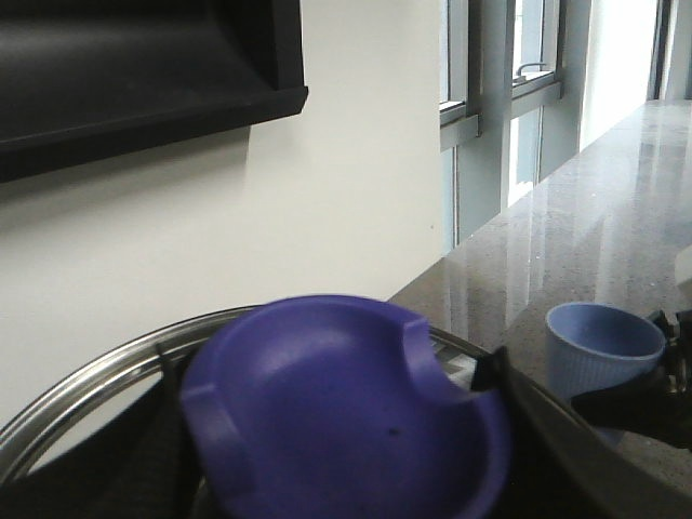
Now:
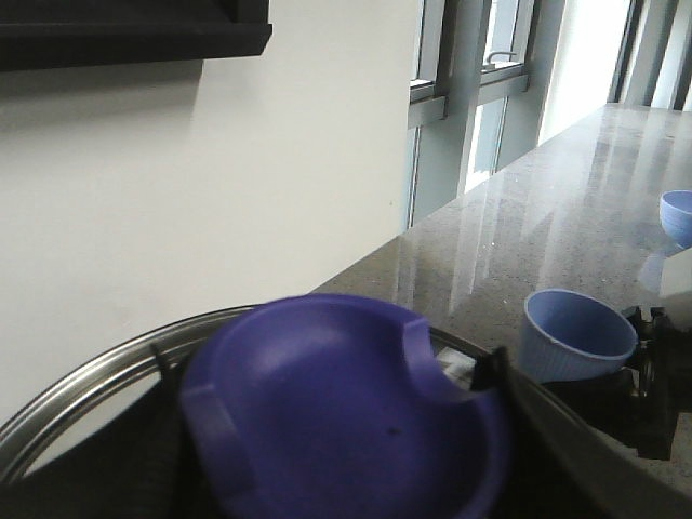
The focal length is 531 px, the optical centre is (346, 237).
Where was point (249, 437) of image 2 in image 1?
on the gripper
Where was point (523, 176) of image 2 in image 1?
[564, 186]
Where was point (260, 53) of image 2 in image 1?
[299, 112]
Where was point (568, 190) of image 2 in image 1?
[611, 196]
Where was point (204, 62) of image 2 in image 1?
[251, 127]
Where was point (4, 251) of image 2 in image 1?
[100, 307]
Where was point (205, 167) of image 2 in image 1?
[259, 215]
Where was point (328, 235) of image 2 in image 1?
[375, 264]
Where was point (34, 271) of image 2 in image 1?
[124, 323]
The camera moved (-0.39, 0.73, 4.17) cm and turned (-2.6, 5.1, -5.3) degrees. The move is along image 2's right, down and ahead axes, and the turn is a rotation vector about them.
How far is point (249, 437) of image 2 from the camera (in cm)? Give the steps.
Same point in image 1: it moves with the camera, so can't triangulate
Depth by eye: about 8.8 cm
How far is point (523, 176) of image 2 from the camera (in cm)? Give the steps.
Same point in image 1: (564, 186)
Lens distortion: small
Corrected for the turn = (564, 186) rotated by (2.6, -5.1, 5.3) degrees = (516, 181)
Disparity in x = 516 - 523 = -7 px, too small to triangulate
Depth by eye: about 117.1 cm
